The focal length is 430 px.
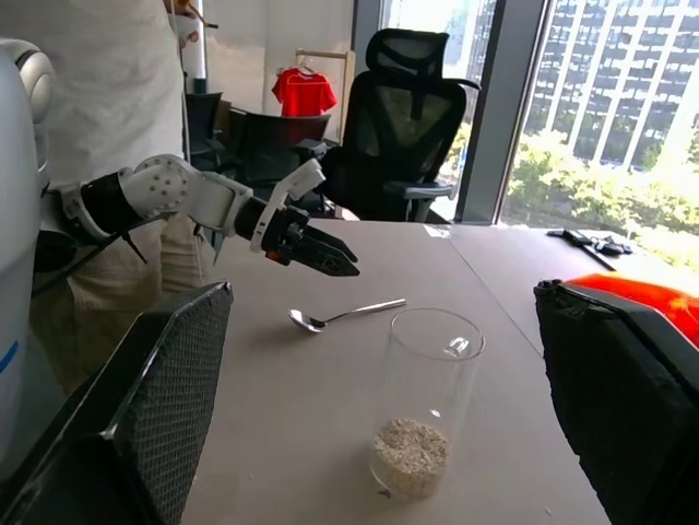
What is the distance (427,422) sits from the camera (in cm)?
30.1

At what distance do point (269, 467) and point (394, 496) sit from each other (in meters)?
0.096

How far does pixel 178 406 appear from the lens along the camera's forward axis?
0.070 meters

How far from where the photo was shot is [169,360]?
6.9 centimetres

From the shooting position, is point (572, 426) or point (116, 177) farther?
point (116, 177)

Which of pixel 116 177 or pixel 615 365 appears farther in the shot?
pixel 116 177

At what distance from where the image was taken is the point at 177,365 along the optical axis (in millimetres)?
71

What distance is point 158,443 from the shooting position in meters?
0.064

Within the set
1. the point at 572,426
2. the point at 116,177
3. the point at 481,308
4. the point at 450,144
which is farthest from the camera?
the point at 450,144

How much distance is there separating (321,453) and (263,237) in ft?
0.707

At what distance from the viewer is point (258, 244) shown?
44.9 cm

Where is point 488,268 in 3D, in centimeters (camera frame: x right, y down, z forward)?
(22.6, -0.6, 69.8)

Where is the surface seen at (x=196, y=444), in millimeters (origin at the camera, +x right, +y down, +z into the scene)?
(-27, 30, 77)

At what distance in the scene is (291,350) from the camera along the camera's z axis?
450mm

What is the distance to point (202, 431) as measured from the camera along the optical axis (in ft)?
0.265

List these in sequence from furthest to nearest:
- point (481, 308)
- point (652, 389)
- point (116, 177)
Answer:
point (481, 308) → point (116, 177) → point (652, 389)

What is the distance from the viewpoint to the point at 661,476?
6.2cm

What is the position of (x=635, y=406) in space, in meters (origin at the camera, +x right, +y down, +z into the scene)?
(0.044, 0.020, 0.066)

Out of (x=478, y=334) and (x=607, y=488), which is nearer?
(x=607, y=488)

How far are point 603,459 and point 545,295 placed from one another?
3.5 cm

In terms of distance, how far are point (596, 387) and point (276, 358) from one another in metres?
0.386

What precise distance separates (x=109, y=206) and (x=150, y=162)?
0.204ft

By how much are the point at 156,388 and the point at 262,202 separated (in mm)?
411
